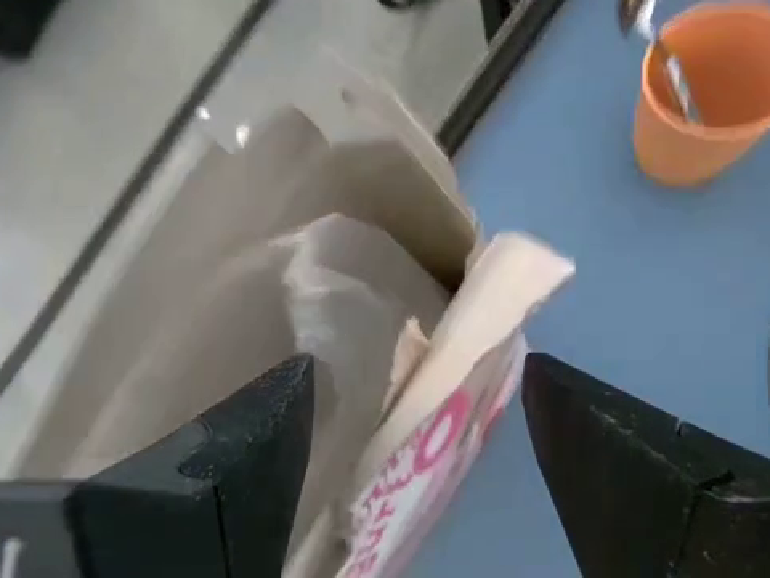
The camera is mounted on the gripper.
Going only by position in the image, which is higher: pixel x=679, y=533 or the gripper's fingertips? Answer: the gripper's fingertips
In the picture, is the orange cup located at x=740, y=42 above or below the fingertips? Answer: above
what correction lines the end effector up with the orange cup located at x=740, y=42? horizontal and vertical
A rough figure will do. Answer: right: 19 cm, up: 9 cm
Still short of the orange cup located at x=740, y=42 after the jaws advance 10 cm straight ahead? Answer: yes
